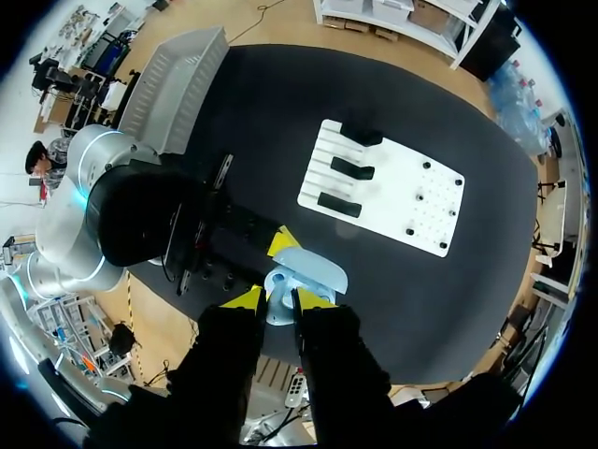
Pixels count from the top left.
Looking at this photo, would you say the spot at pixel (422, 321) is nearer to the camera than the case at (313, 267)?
nope

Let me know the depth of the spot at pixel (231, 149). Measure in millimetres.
350 millimetres

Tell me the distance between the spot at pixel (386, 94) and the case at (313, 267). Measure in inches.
14.1 inches

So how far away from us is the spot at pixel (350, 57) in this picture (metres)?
0.293 metres

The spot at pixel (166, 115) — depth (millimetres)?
389 millimetres

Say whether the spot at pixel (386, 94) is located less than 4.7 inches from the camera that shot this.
nope

